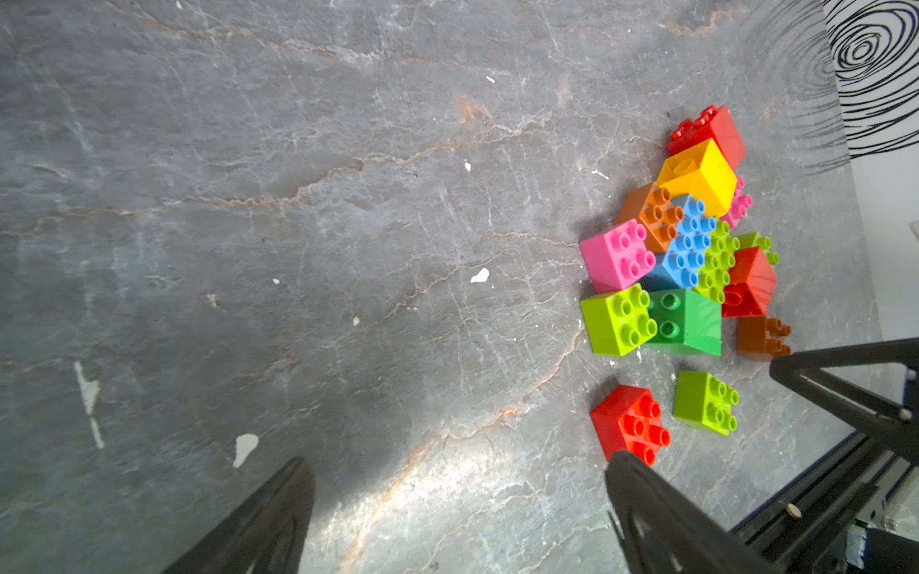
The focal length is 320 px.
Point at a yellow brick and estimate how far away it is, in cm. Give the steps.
Location: (697, 172)
Endpoints: (680, 152), (719, 216)
Apparent size = sqrt((719 - 680)^2 + (216 - 152)^2) = 75 px
True size ≈ 5.1 cm
Depth = focal length * true size / apparent size = 320 * 5.1 / 75 = 21.8 cm
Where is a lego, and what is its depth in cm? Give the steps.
Location: (627, 415)
Endpoints: (598, 438), (660, 416)
Apparent size = sqrt((660 - 598)^2 + (438 - 416)^2) = 66 px
True size ≈ 3.5 cm
Depth = focal length * true size / apparent size = 320 * 3.5 / 66 = 17.0 cm
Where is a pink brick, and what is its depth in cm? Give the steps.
Location: (620, 259)
Endpoints: (587, 269), (646, 247)
Apparent size = sqrt((646 - 587)^2 + (269 - 247)^2) = 63 px
True size ≈ 3.7 cm
Depth = focal length * true size / apparent size = 320 * 3.7 / 63 = 18.8 cm
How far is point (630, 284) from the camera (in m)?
0.189
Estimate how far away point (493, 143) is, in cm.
17.7
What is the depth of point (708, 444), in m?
0.238
